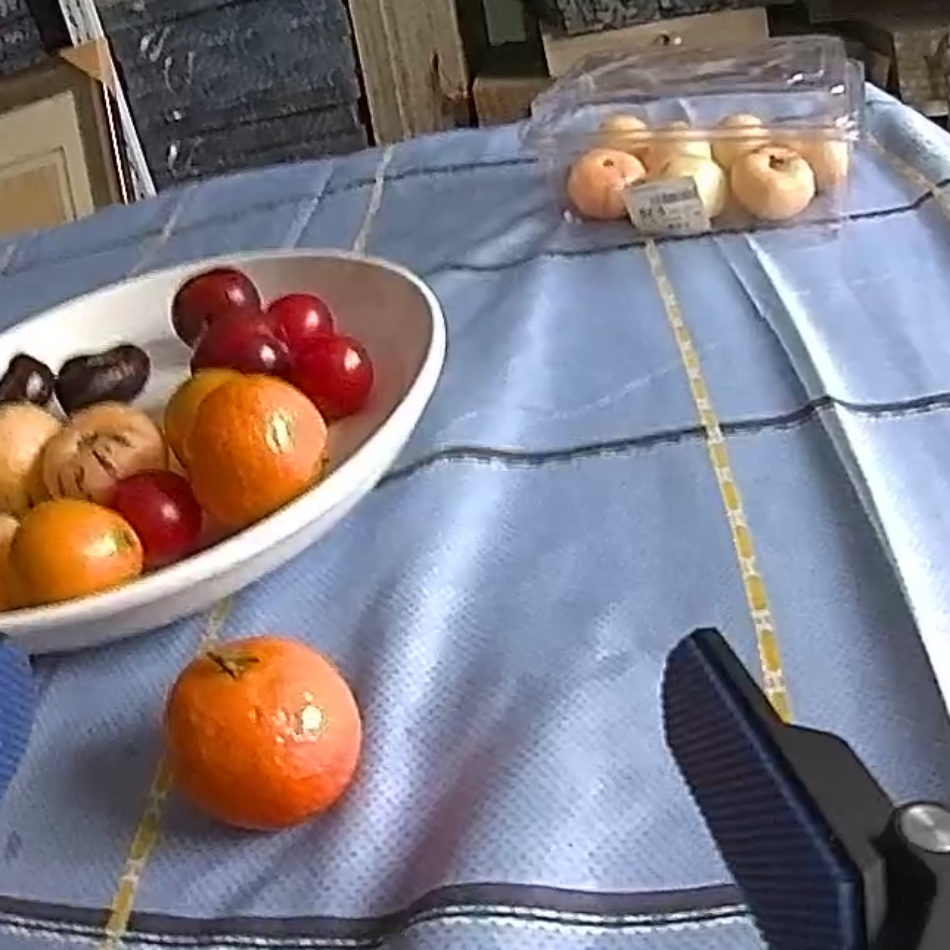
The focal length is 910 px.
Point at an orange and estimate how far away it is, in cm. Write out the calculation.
Position in the image: (255, 447)
Endpoints: (189, 479), (317, 411)
Apparent size = √((317 − 189)² + (479 − 411)²) = 145 px
Real size ≈ 4.2 cm
Depth = focal length × real size ÷ apparent size = 910 × 4.2 ÷ 145 = 26.4 cm
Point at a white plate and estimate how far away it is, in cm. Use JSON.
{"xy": [387, 307], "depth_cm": 35.9}
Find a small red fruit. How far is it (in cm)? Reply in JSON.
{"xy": [157, 500], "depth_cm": 27.0}
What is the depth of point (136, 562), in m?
0.248
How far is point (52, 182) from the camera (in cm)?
137.9
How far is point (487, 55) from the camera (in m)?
1.380
